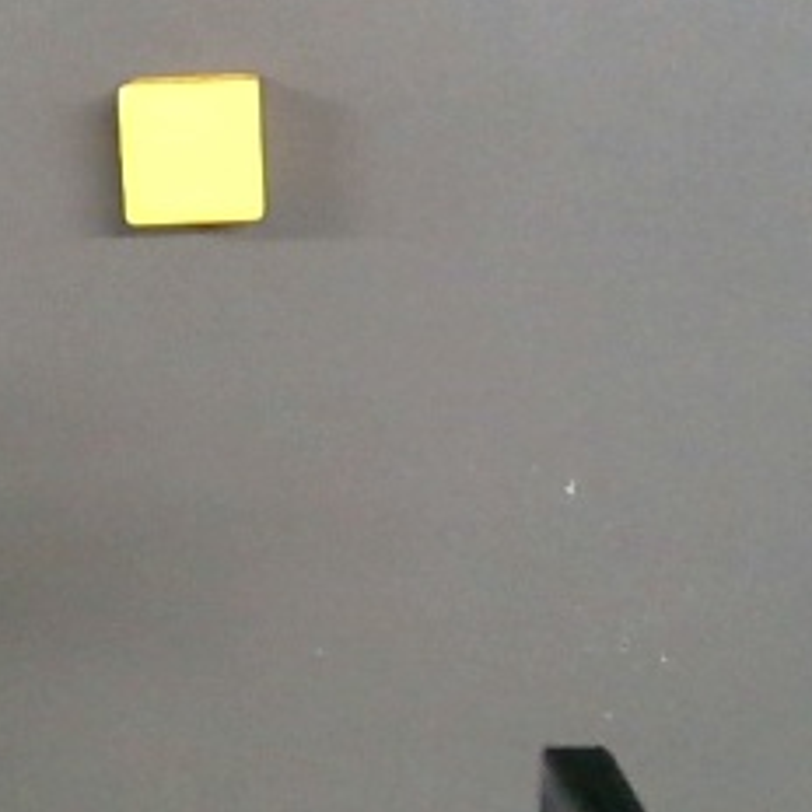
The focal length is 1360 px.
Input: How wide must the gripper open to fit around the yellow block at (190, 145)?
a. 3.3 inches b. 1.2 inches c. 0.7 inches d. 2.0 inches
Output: d
